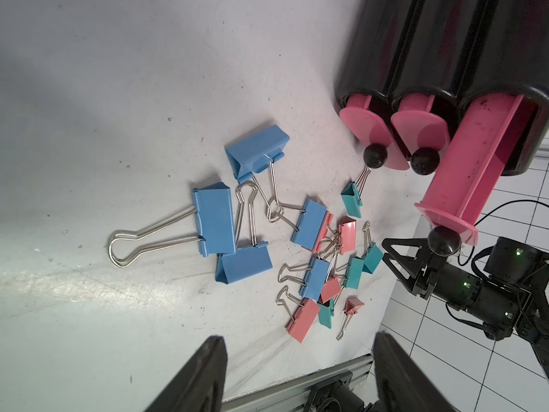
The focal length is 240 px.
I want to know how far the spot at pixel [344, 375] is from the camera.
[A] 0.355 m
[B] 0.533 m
[B]
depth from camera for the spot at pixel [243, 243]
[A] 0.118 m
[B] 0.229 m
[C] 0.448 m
[B]
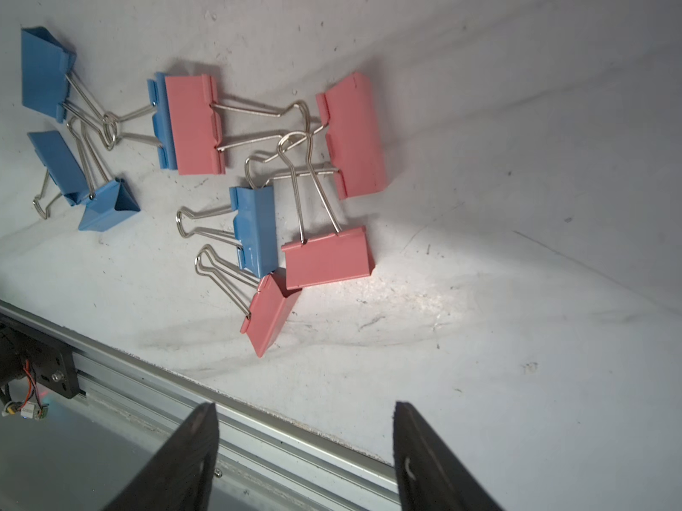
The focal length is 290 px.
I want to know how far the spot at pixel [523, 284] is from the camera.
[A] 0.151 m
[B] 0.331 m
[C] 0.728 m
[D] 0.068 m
[A]
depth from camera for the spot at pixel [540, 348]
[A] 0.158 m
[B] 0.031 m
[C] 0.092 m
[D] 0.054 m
[A]
